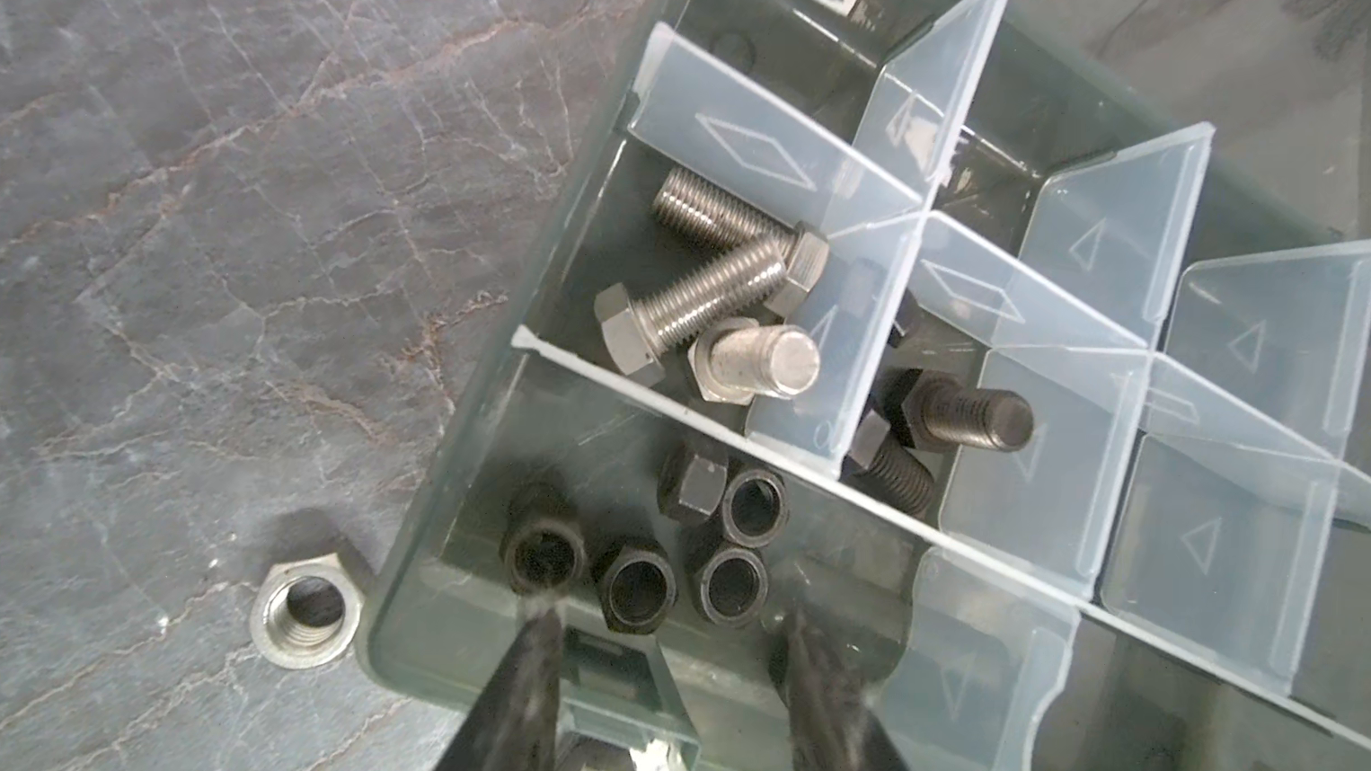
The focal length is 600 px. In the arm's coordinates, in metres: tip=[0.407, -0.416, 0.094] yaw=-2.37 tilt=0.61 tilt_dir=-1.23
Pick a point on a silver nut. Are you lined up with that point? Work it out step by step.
Silver nut: pixel (305, 620)
Spot straight below the gripper: (591, 526)
Gap right in the image ~ -0.072 m
Gap up in the image ~ -0.018 m
Image right, in the arm's axes = (cos(yaw), sin(yaw)) = (cos(-2.37), sin(-2.37)) = (-0.717, -0.697)
Image up, in the arm's axes = (-sin(yaw), cos(yaw)) = (0.697, -0.717)
Move = gap right * image right + gap up * image up = -0.072 * (-0.717, -0.697) + (-0.018) * (0.697, -0.717) = (0.039, 0.063) m
New position = tip + move = (0.407, -0.416) + (0.039, 0.063) = (0.446, -0.353) m
Length of the move = sqrt(0.039**2 + 0.063**2) = 0.074 m
Lined up (within 0.02 m)? 0.074 >= 0.02, so no
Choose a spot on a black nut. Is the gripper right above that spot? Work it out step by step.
Black nut: pixel (694, 474)
Spot straight below the gripper: (591, 526)
Gap right in the image ~ 0.023 m
Gap up in the image ~ 0.015 m
Image right, in the arm's axes = (cos(yaw), sin(yaw)) = (cos(-2.37), sin(-2.37)) = (-0.717, -0.697)
Image up, in the arm's axes = (-sin(yaw), cos(yaw)) = (0.697, -0.717)
Move = gap right * image right + gap up * image up = 0.023 * (-0.717, -0.697) + 0.015 * (0.697, -0.717) = (-0.006, -0.027) m
New position = tip + move = (0.407, -0.416) + (-0.006, -0.027) = (0.401, -0.443) m
Length of the move = sqrt((-0.006)**2 + (-0.027)**2) = 0.028 m
Lined up (within 0.02 m)? 0.028 >= 0.02, so no
